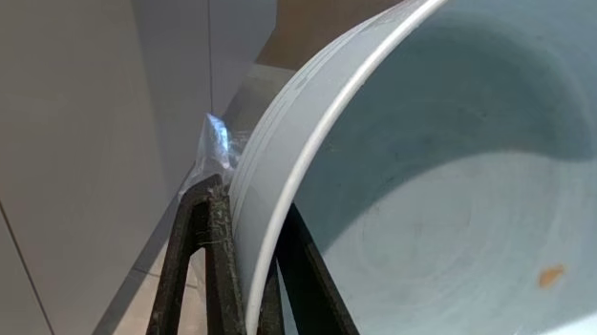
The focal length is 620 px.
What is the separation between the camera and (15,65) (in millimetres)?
483

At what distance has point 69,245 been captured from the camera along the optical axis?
0.64 metres

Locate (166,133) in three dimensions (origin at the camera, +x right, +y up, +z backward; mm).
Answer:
(-181, 47, -845)

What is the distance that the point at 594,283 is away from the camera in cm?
21.8

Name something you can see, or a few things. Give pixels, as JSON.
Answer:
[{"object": "dish", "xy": [523, 260]}]

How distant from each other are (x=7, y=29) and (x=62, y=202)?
0.20 meters

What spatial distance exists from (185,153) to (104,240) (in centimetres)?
24.4

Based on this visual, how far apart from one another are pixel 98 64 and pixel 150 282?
429 mm

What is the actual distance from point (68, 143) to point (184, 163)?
1.176 ft

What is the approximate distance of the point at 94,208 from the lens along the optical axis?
67.8 centimetres

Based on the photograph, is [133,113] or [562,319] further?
[133,113]

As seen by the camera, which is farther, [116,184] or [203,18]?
[203,18]

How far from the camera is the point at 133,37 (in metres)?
0.68

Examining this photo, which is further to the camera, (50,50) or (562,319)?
(50,50)

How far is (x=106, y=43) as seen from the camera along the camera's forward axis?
62.3cm

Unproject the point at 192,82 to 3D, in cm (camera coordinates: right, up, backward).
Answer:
(-15.2, 12.1, -89.1)

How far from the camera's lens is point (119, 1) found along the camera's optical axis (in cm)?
63.2

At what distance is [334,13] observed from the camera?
1505 millimetres
